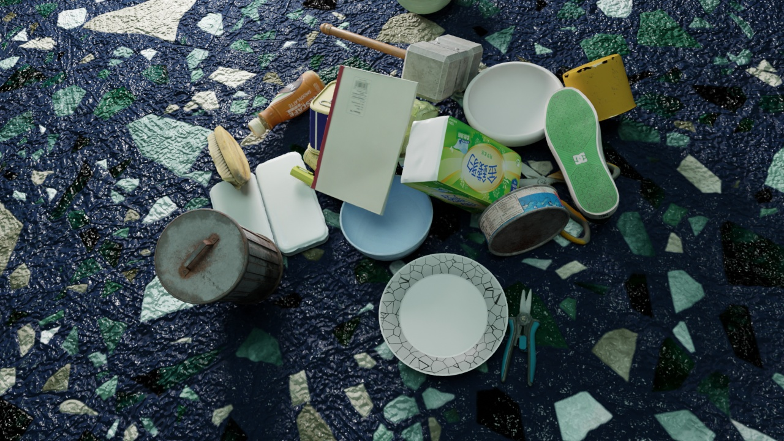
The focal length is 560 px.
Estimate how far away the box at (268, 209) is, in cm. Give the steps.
Endpoints: (211, 204), (305, 166)
Real size ≈ 18.1 cm
Size in the image = √((305 − 211)² + (204 − 166)²) = 101 px
Depth = focal length × real size / size in the image = 560 × 18.1 / 101 = 100.4 cm
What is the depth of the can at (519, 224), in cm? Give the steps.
Endpoints: (487, 244), (568, 210)
Real size ≈ 13.4 cm
Size in the image = √((568 − 487)² + (244 − 210)²) = 88 px
Depth = focal length × real size / size in the image = 560 × 13.4 / 88 = 85.3 cm
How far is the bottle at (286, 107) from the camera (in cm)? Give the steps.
Endpoints: (249, 130), (321, 79)
Real size ≈ 17.1 cm
Size in the image = √((321 − 249)² + (130 − 79)²) = 88 px
Depth = focal length × real size / size in the image = 560 × 17.1 / 88 = 108.8 cm
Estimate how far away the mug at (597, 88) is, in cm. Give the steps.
Endpoints: (564, 85), (623, 65)
Real size ≈ 10.8 cm
Size in the image = √((623 − 564)² + (85 − 65)²) = 62 px
Depth = focal length × real size / size in the image = 560 × 10.8 / 62 = 97.5 cm
